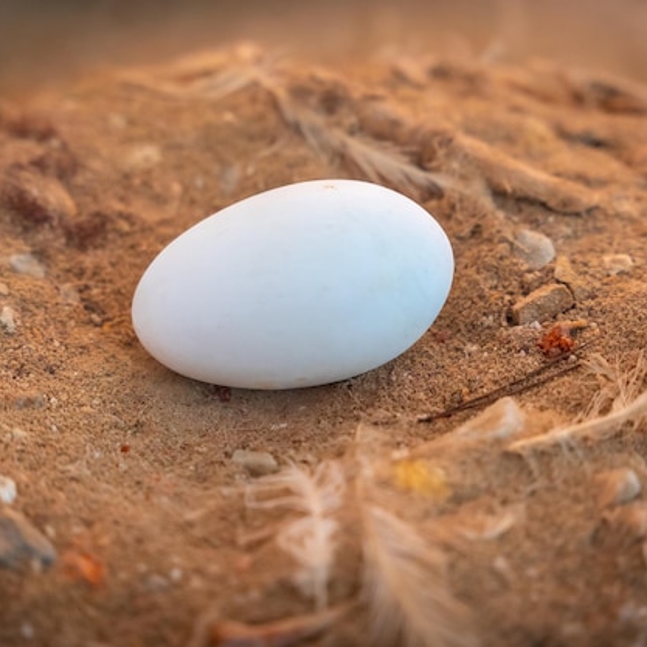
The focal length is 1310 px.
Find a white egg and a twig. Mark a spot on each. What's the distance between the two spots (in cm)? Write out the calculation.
White egg: pixel (297, 286), depth ≈ 21.7 cm
Twig: pixel (511, 387), depth ≈ 23.2 cm
Offset in the image plane ≈ 4.2 cm
Depth offset = 23.2 − 21.7 = 1.5 cm
Distance = √(offset in the image plane² + depth offset²) = √(4.2² + 1.5²) = 4.5 cm
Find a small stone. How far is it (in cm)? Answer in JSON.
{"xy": [14, 542], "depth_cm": 20.2}
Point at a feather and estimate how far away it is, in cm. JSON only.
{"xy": [311, 522], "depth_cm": 20.2}
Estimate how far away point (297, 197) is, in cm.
22.6
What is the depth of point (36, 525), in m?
0.207
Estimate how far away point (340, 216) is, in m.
0.222
